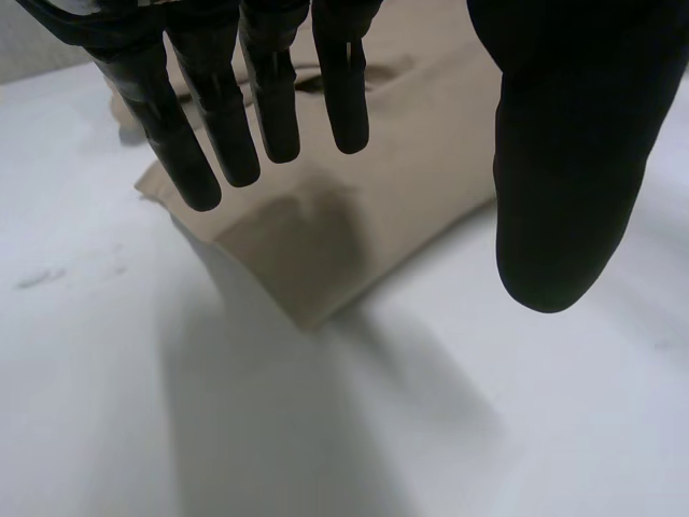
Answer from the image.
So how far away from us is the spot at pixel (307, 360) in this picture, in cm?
About 18.0 centimeters
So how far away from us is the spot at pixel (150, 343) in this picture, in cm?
About 19.6 centimeters
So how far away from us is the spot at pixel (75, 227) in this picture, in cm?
About 27.8 centimeters
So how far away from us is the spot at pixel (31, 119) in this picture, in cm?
About 48.8 centimeters
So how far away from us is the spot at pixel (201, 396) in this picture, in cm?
About 17.4 centimeters
